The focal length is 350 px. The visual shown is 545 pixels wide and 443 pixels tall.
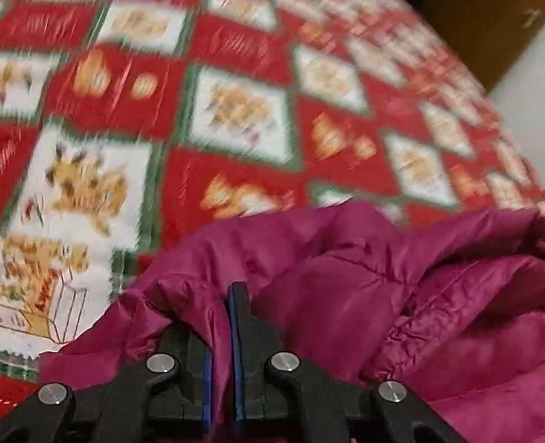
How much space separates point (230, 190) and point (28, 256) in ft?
0.36

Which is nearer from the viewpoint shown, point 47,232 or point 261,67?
point 47,232

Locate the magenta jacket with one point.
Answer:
(469,323)

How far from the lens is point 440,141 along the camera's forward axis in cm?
33.1

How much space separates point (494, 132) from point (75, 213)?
53.6 cm

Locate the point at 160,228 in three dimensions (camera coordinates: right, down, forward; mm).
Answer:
(-54, 4, 165)

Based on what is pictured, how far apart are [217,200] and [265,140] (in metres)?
0.06

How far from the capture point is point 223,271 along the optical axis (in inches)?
4.77

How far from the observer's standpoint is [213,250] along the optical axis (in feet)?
0.41

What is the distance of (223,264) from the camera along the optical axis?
12.3 centimetres

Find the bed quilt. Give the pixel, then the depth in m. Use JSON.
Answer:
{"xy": [13, 83], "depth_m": 0.166}

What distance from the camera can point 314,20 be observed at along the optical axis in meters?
0.37

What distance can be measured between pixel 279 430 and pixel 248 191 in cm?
14.1

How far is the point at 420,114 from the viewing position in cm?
34.3

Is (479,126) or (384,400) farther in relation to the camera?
(479,126)

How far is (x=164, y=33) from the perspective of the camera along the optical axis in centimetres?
24.3

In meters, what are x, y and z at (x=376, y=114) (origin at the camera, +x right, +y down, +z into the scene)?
(0.096, -0.094, 0.299)

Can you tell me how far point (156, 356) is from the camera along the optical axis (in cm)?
7.9

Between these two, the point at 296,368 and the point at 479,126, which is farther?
the point at 479,126
